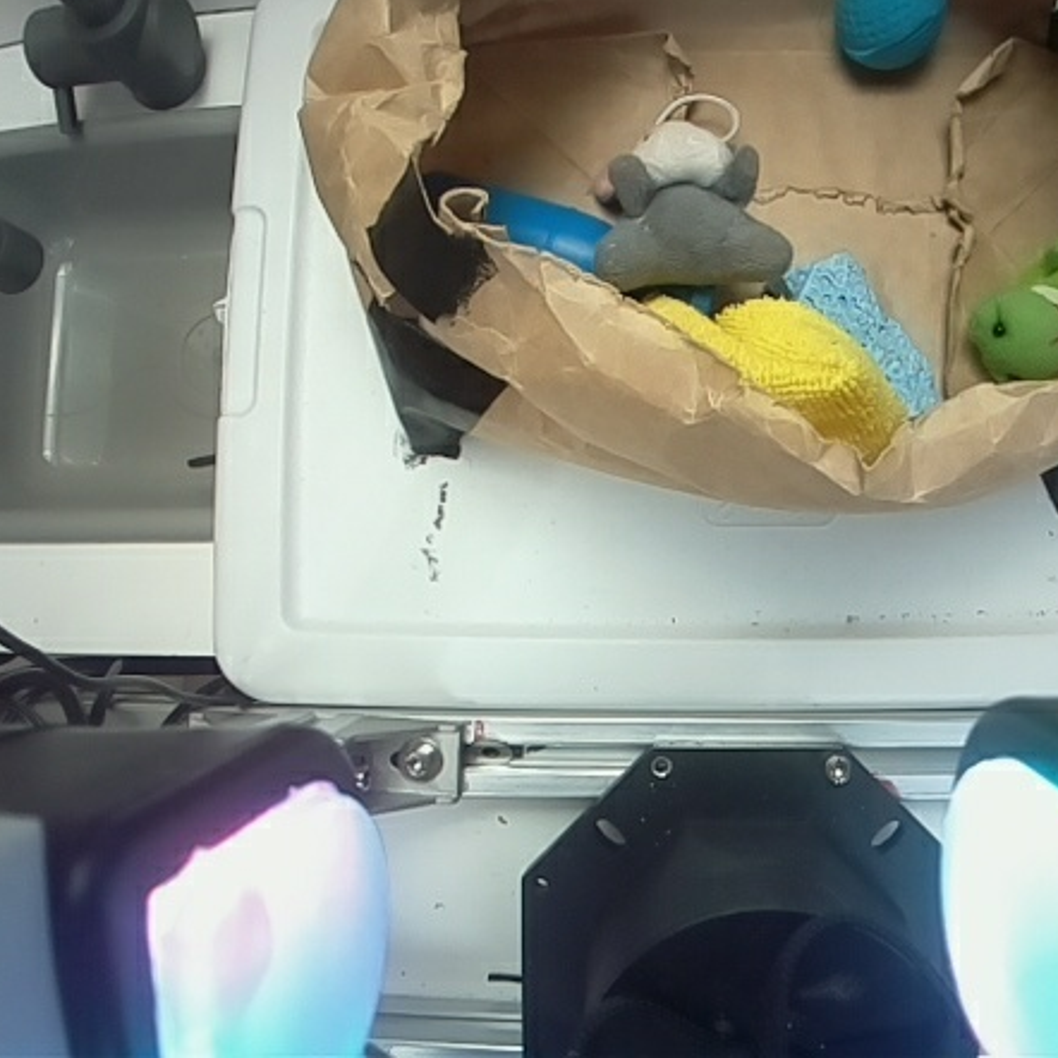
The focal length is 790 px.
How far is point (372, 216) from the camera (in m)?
0.177
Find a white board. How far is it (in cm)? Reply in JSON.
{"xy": [743, 594], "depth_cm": 27.9}
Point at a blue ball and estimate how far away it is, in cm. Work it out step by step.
Location: (891, 10)
Edges: (834, 11), (946, 11)
Apparent size = 946 − 834 = 112 px
Real size ≈ 3.9 cm
Depth = focal length × real size ÷ apparent size = 790 × 3.9 ÷ 112 = 27.5 cm
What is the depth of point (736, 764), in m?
0.264
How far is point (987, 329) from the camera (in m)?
0.257
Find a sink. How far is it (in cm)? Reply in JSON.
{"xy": [61, 338], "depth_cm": 36.9}
